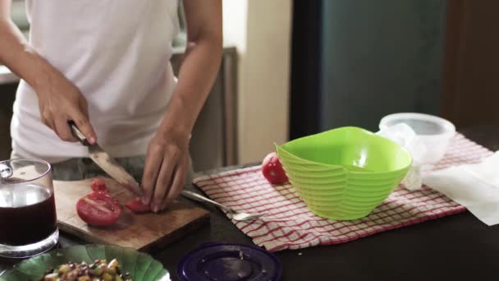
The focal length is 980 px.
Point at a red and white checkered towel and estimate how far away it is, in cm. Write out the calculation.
Pixel: (317, 228)
Edge pixels: (208, 195), (489, 154)
Span in pixels = sqrt((489 - 208)^2 + (195 - 154)^2) = 284 px
Actual span ≈ 53.9 cm
Distance = focal length * actual span / span in pixels = 980 * 53.9 / 284 = 186.0 cm
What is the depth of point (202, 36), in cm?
210.2
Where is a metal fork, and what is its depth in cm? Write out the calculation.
Pixel: (223, 207)
Edge pixels: (182, 192), (266, 214)
Span in pixels = sqrt((266 - 182)^2 + (214 - 192)^2) = 87 px
Actual span ≈ 16.0 cm
Distance = focal length * actual span / span in pixels = 980 * 16.0 / 87 = 180.2 cm
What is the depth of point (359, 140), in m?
1.958
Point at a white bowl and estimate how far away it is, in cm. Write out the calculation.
Pixel: (425, 132)
Edge pixels: (387, 115), (448, 144)
Span in pixels = sqrt((448 - 387)^2 + (144 - 115)^2) = 68 px
Actual span ≈ 14.7 cm
Distance = focal length * actual span / span in pixels = 980 * 14.7 / 68 = 211.9 cm
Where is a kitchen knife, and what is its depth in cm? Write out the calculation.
Pixel: (107, 163)
Edge pixels: (68, 122), (141, 195)
Span in pixels = sqrt((141 - 68)^2 + (195 - 122)^2) = 103 px
Actual span ≈ 19.2 cm
Distance = focal length * actual span / span in pixels = 980 * 19.2 / 103 = 182.7 cm
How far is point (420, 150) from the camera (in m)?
1.989
